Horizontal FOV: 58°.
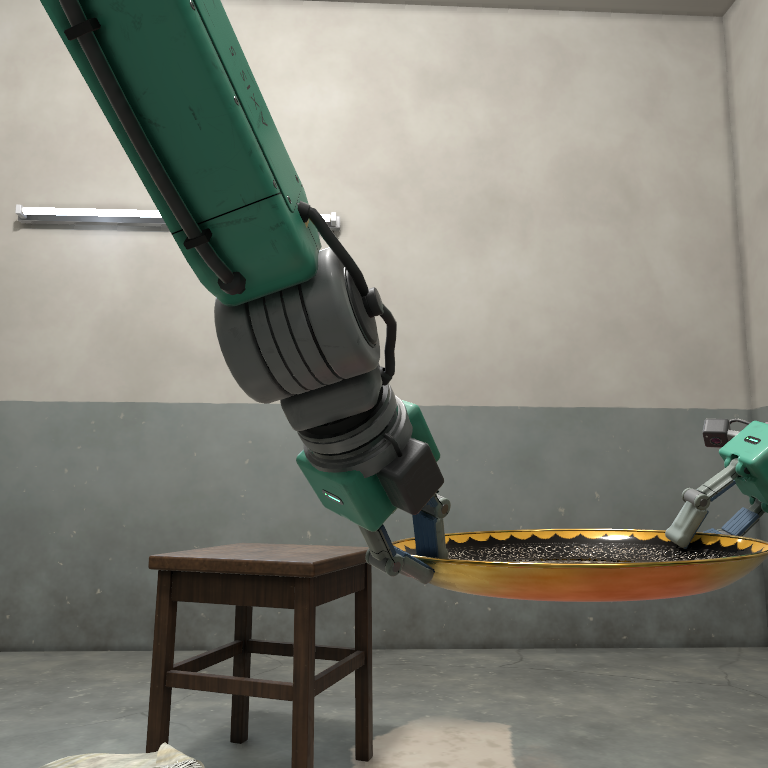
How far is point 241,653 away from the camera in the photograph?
162.6 centimetres

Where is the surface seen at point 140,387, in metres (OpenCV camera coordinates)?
(-0.924, 0.013, 2.648)

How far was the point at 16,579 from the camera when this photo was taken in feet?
8.279

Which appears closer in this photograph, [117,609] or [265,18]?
[117,609]

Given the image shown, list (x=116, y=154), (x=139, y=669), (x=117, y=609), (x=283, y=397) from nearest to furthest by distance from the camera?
(x=283, y=397) < (x=139, y=669) < (x=117, y=609) < (x=116, y=154)

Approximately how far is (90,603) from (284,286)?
253.6 centimetres

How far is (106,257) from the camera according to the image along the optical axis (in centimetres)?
271.6

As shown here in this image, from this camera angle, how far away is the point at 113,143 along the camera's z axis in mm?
2787

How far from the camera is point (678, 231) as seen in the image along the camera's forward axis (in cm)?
285.1

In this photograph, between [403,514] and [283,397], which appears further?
[403,514]

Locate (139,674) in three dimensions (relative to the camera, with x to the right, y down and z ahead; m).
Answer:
(-0.768, 0.912, 2.192)

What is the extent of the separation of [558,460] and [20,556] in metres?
2.026

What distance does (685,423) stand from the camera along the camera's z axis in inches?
107.60

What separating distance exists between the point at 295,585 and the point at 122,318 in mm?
1750

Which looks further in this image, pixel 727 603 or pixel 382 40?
pixel 382 40

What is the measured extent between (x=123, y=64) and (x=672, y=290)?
283.6 centimetres

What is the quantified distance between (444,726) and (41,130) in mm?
2617

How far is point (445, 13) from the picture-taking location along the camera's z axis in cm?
294.5

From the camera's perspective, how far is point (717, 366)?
2774 mm

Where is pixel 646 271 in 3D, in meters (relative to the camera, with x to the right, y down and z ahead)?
(1.060, -0.454, 2.818)

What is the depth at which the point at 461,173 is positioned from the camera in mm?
2842

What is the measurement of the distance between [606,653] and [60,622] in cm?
196.5

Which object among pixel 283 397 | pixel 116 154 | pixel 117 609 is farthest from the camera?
pixel 116 154
